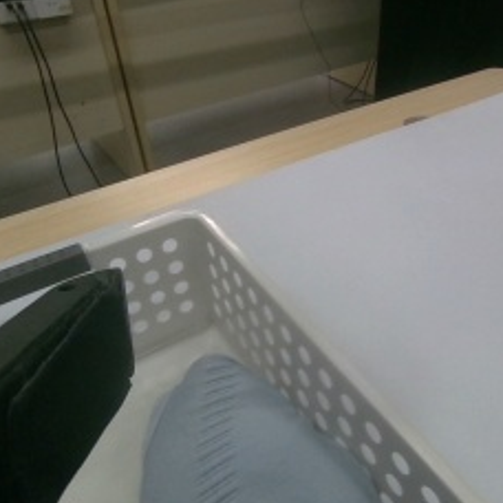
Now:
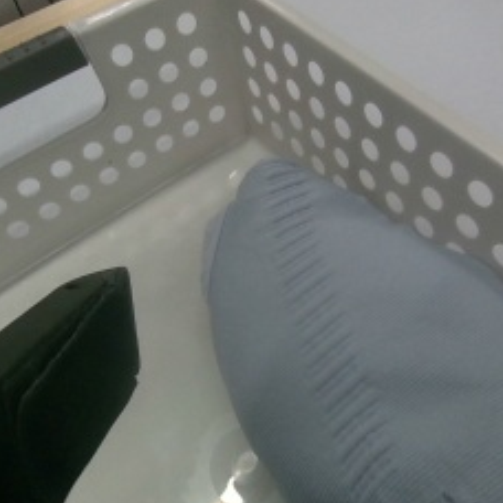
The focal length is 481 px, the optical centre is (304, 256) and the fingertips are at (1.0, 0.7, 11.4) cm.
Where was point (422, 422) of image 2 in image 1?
out of view
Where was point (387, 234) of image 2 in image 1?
[285, 426]
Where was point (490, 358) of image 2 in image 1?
out of view
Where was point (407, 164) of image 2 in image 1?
[307, 373]
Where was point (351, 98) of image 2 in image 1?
[273, 318]
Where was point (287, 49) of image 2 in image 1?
[235, 275]
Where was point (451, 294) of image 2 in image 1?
[320, 483]
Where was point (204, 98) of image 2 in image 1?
[177, 295]
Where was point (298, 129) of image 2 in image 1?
[243, 329]
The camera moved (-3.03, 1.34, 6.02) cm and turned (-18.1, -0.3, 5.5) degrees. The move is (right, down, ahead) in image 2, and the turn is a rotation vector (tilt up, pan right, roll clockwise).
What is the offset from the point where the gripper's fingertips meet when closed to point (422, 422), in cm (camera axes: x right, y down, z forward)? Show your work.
In image 1: out of view, so can't triangulate
Depth ≈ 11.6 cm
Right of the camera = (x − centre x) × depth / focal length = (422 − 304) × 11.6 / 481 = 2.8 cm
Down from the camera = (y − centre y) × depth / focal length = (422 − 256) × 11.6 / 481 = 4.0 cm
From the fingertips = (right, down, depth) − fingertips = (2.8, 4.0, 11.6) − (1.0, 0.7, 11.4) = (1.8, 3.3, 0.2) cm
Between the fingers? no
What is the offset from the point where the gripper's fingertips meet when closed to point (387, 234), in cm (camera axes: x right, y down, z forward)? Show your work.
In image 1: (285, 426)
Lens distortion: small
Without the rotation = (285, 426) rotated by (18.1, 0.3, -5.5) degrees = (297, 269)
Shift in x = 297 − 387 = -90 px
Pixels from centre = 297 − 304 = -7 px
Depth = (focal length × move right − pixels from centre × move ahead) / shift = (481 × (-3.03) − (-7) × 6.02) / (-90) = (-1457.43 − (-42.14)) / (-90) = -1415.29 / (-90) = 15.7 cm
Right of the camera = (x − centre x) × depth / focal length = (387 − 304) × 15.7 / 481 = 2.7 cm
Down from the camera = (y − centre y) × depth / focal length = (234 − 256) × 15.7 / 481 = -0.7 cm
From the fingertips = (right, down, depth) − fingertips = (2.7, -0.7, 15.7) − (1.0, 0.7, 11.4) = (1.7, -1.4, 4.3) cm
Between the fingers? no
